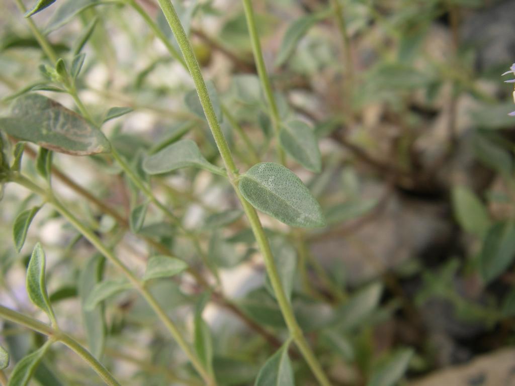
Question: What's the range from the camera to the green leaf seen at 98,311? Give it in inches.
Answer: About 6.3 inches

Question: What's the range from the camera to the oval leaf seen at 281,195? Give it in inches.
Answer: About 4.8 inches

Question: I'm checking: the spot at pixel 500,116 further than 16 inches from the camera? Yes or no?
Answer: No

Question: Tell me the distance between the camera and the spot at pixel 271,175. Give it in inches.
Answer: About 4.8 inches

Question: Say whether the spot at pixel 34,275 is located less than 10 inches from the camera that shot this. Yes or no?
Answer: Yes

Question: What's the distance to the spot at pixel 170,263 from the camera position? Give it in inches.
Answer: About 5.6 inches

